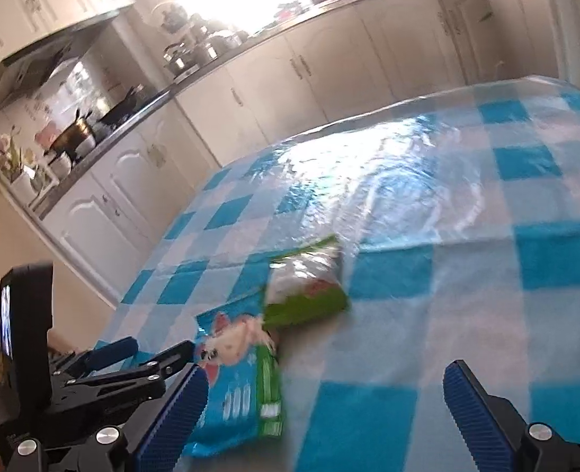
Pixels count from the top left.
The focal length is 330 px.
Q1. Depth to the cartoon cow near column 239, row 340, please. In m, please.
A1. approximately 0.206 m

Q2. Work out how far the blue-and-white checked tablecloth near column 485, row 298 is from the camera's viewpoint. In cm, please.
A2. approximately 15.6 cm

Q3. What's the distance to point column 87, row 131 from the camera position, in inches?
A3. approximately 59.2 in

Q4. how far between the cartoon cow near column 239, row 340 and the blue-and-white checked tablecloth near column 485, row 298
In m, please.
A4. approximately 0.156 m

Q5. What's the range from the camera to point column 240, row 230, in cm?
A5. approximately 35.4 cm

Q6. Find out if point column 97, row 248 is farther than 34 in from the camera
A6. yep

